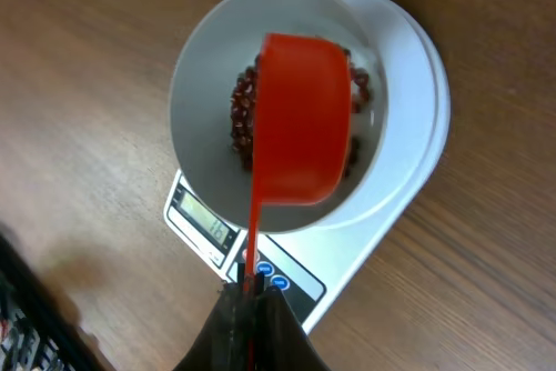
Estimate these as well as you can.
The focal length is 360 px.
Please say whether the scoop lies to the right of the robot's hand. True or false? true
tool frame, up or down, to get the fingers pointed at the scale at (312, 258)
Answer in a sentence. In the end effector's frame, pointing straight at the scale at (312, 258) requires the gripper to move down.
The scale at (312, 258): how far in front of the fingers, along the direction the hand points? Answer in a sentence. The gripper's remaining advance to be level with the scale is 4.7 in.
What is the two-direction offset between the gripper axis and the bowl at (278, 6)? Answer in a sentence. Pointing the fingers straight at the bowl calls for a shift of 0.3 in to the right and 2.8 in up.
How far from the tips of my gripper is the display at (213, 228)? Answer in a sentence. From the end effector fingertips to the display at (213, 228) it is 7.5 in.
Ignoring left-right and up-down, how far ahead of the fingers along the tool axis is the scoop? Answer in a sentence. The scoop lies ahead of the gripper tips, along the gripper axis, by 1.0 in.
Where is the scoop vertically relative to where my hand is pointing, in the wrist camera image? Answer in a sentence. Viewed through the wrist-mounted camera, the scoop is displaced vertically from the gripper's boresight by 1.8 in up.
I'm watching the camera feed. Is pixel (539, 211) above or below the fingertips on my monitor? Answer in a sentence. In the photo, pixel (539, 211) is above the fingertips.
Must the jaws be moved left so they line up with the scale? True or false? false
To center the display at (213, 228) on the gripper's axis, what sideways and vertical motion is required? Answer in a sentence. Aligning the claw with the display at (213, 228) in gripper coordinates takes 1.4 in to the left and 3.4 in down.
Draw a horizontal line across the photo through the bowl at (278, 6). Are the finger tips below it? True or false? True.
